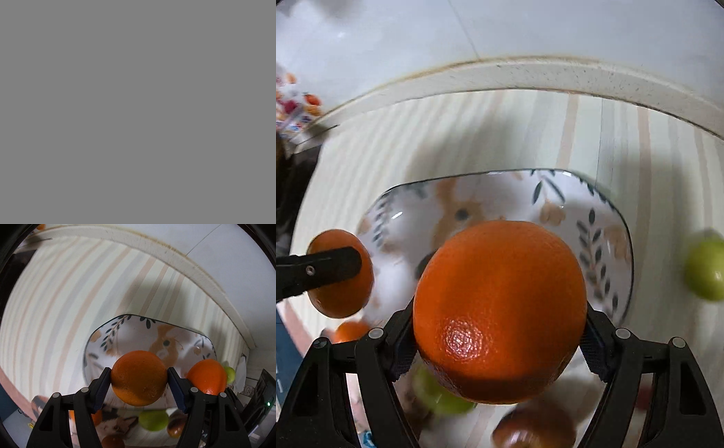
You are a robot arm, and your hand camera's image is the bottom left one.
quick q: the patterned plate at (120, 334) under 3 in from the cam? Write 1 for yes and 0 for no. 0
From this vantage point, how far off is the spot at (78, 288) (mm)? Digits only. 160
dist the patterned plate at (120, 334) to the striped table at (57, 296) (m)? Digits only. 0.155
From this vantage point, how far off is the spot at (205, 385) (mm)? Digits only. 101
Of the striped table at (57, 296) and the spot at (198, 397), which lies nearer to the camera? spot at (198, 397)
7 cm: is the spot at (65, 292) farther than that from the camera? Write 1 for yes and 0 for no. 1
